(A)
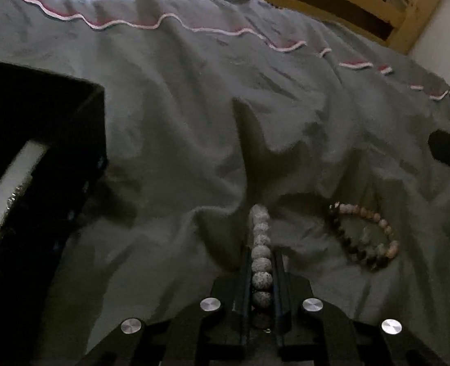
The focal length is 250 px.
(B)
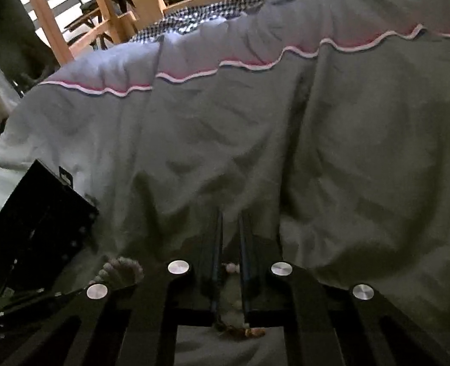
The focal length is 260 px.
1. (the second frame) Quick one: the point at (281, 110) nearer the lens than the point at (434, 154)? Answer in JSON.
{"answer": false}
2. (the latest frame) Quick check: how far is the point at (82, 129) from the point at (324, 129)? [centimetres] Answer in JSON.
{"answer_cm": 37.6}
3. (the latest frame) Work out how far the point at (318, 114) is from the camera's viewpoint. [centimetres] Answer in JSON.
{"answer_cm": 23.3}
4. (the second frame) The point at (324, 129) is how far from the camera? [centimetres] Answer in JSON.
{"answer_cm": 22.5}
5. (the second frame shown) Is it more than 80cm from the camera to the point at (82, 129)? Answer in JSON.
{"answer": false}
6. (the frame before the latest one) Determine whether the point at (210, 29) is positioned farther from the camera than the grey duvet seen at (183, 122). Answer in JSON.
{"answer": true}
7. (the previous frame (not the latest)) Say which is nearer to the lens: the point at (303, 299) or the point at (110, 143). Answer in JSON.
{"answer": "point at (303, 299)"}
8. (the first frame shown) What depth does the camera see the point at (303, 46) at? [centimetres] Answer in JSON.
{"answer_cm": 32.3}
